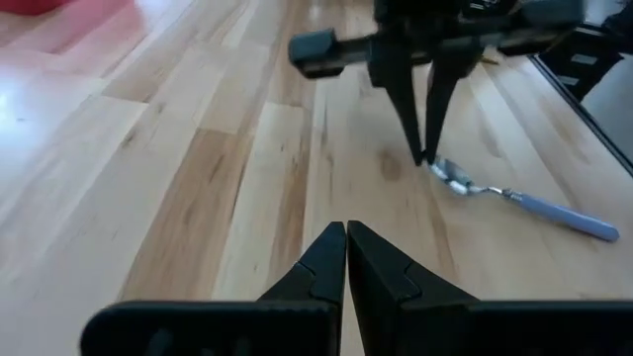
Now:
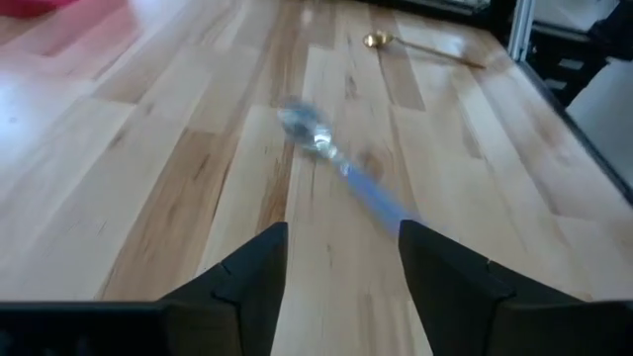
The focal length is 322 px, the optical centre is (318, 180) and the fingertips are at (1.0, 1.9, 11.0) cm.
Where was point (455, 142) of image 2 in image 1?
[472, 140]
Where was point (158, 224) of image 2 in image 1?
[175, 228]
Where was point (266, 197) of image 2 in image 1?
[284, 198]
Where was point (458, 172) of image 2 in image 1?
[478, 171]
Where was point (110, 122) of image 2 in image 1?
[121, 121]
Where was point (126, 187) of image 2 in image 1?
[140, 189]
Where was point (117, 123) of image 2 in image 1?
[128, 122]
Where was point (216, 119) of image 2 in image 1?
[229, 117]
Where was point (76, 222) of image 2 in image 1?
[89, 227]
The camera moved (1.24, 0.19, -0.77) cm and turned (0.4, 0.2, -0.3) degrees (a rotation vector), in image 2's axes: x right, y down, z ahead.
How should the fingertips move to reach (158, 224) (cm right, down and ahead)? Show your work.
In image 1: (175, 228)
Lens distortion: small
With the camera's turn undone = (175, 228) rotated by (-0.4, -0.2, 0.3) degrees = (173, 230)
Shift in x = 173 − 158 = 15 px
Pixels from centre = 173 − 318 = -145 px
Depth = (focal length × move right − pixels from centre × move ahead) ÷ shift = (322 × 1.24 − (-145) × (-0.77)) ÷ 15 = (399.28 − 111.65) ÷ 15 = 287.63 ÷ 15 = 19.2 cm
Right of the camera = (x − centre x) × depth ÷ focal length = (158 − 318) × 19.2 ÷ 322 = -9.5 cm
Down from the camera = (y − centre y) × depth ÷ focal length = (224 − 180) × 19.2 ÷ 322 = 2.6 cm
From the fingertips = (right, down, depth) − fingertips = (-9.5, 2.6, 19.2) − (1.0, 1.9, 11.0) = (-10.5, 0.7, 8.2) cm
Between the fingers? no
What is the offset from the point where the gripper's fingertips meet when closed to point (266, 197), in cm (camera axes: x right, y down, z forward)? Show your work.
In image 1: (284, 198)
Lens distortion: small
With the camera's turn undone = (284, 198) rotated by (-0.4, -0.2, 0.3) degrees = (283, 200)
Shift in x = 283 − 266 = 17 px
Pixels from centre = 283 − 318 = -35 px
Depth = (focal length × move right − pixels from centre × move ahead) ÷ shift = (322 × 1.24 − (-35) × (-0.77)) ÷ 17 = (399.28 − 26.95) ÷ 17 = 372.33 ÷ 17 = 21.9 cm
Right of the camera = (x − centre x) × depth ÷ focal length = (266 − 318) × 21.9 ÷ 322 = -3.5 cm
Down from the camera = (y − centre y) × depth ÷ focal length = (197 − 180) × 21.9 ÷ 322 = 1.2 cm
From the fingertips = (right, down, depth) − fingertips = (-3.5, 1.2, 21.9) − (1.0, 1.9, 11.0) = (-4.5, -0.7, 10.9) cm
Between the fingers? no
